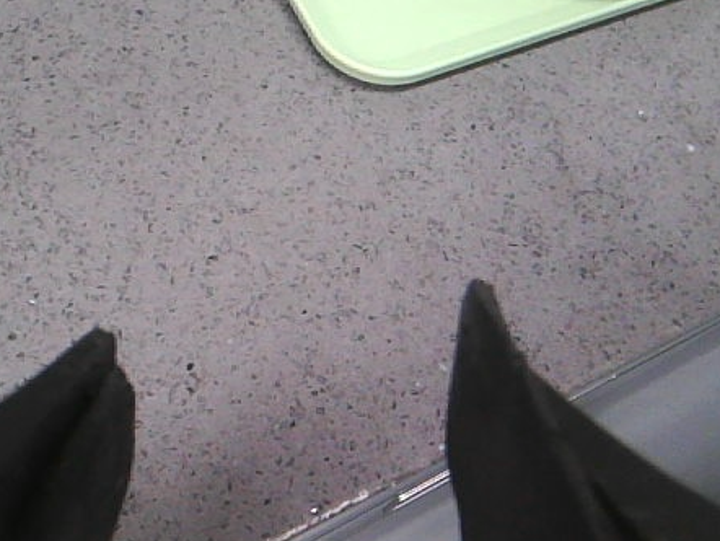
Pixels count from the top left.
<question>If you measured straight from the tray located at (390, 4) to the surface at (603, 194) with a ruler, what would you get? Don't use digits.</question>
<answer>One hundred twenty-five millimetres.</answer>
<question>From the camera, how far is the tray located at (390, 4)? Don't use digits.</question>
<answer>Three hundred fifty-six millimetres.</answer>
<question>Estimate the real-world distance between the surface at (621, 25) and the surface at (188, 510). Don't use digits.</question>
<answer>Two hundred eighty-seven millimetres.</answer>
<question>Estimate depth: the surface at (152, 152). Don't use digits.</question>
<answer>Three hundred six millimetres.</answer>
